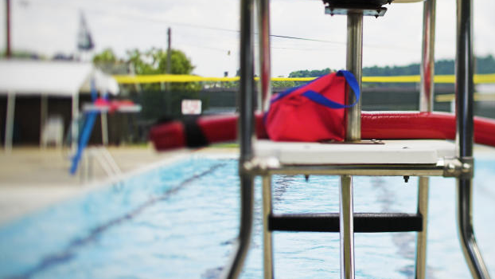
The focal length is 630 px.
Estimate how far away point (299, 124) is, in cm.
173.0
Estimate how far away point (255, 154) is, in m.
1.556
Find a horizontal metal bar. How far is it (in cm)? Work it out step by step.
Position in the image: (357, 167)
Edge pixels: (243, 167), (470, 170)
Size in the image = sqrt((470 - 243)**2 + (170 - 167)**2) = 227 px
True size ~ 56.0 cm
Depth = focal length * true size / size in the image = 630 * 56.0 / 227 = 155.4 cm
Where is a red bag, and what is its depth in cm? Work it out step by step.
Position in the image: (312, 110)
Edge pixels: (267, 132), (359, 86)
Size in the image = sqrt((359 - 267)**2 + (132 - 86)**2) = 103 px
True size ~ 28.7 cm
Depth = focal length * true size / size in the image = 630 * 28.7 / 103 = 175.5 cm
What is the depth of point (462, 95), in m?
1.637
